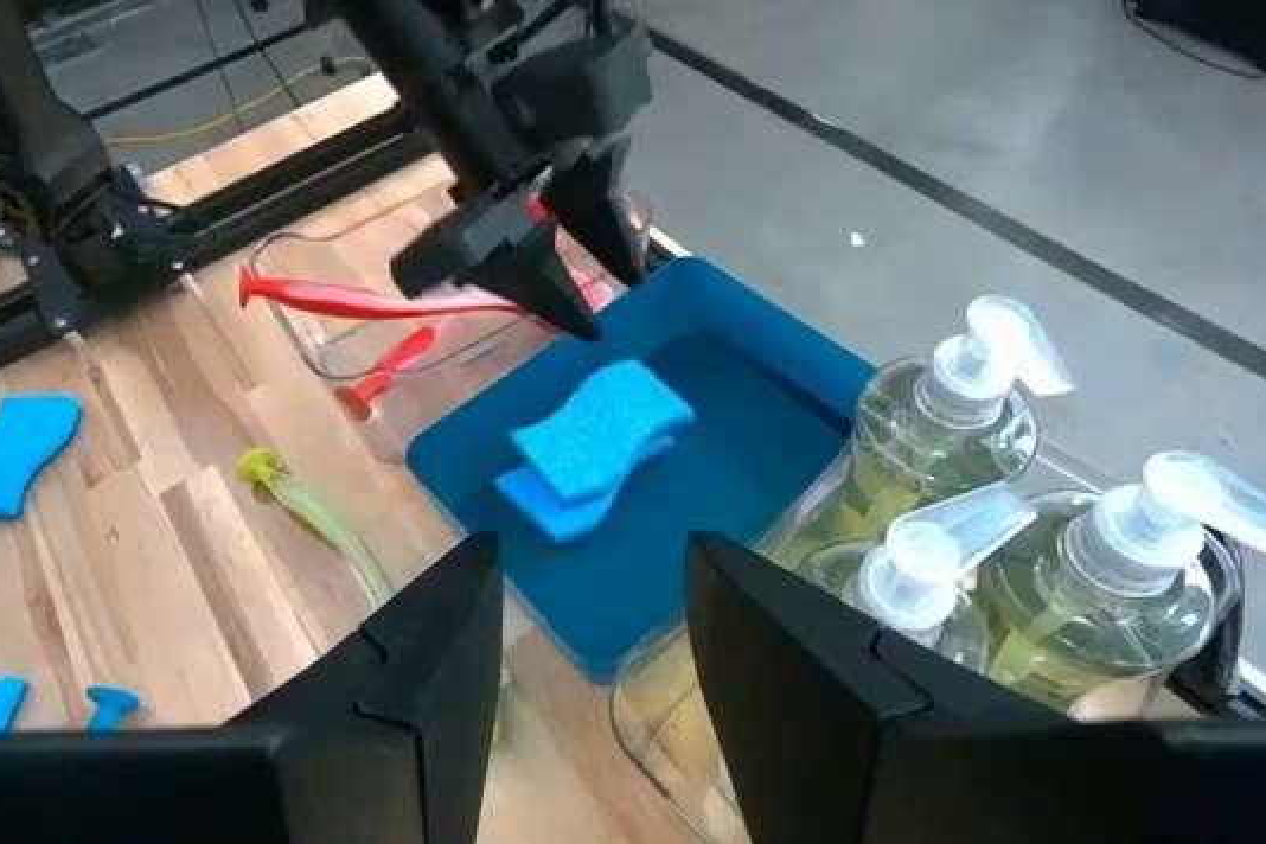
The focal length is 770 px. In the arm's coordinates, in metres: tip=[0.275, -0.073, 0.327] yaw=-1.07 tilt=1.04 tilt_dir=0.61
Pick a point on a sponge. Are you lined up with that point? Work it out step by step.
Sponge: pixel (593, 444)
Where the gripper would land, going straight down: below the picture
Offset right in the picture ≈ -0.023 m
Offset up in the picture ≈ 0.243 m
Picture right, in the arm's axes = (cos(yaw), sin(yaw)) = (cos(-1.07), sin(-1.07)) = (0.480, -0.877)
Picture up, in the arm's axes = (-sin(yaw), cos(yaw)) = (0.877, 0.480)
Move = offset right · picture right + offset up · picture up = -0.023 · (0.480, -0.877) + 0.243 · (0.877, 0.480) = (0.202, 0.137) m
Goal = tip + move = (0.275, -0.073) + (0.202, 0.137) = (0.477, 0.064) m
Distance to move = √(0.202² + 0.137²) = 0.244 m
Lined up (within 0.02 m)? 0.244 ≥ 0.02, so no
